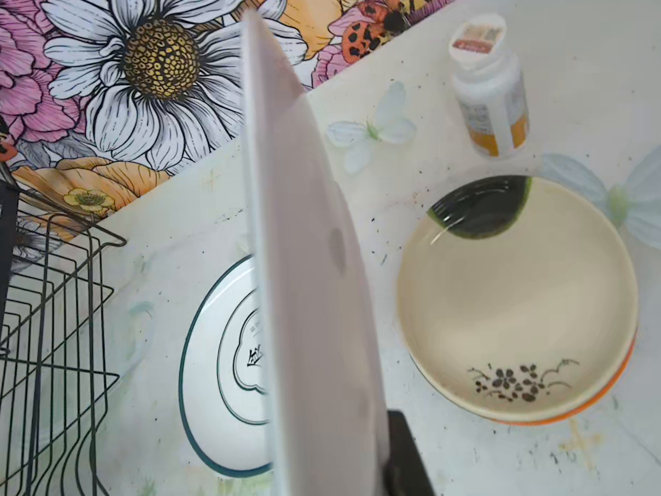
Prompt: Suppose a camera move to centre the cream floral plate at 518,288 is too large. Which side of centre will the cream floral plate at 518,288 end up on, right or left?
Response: left

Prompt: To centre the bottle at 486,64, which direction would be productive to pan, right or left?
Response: right

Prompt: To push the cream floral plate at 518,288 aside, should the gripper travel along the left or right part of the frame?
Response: right

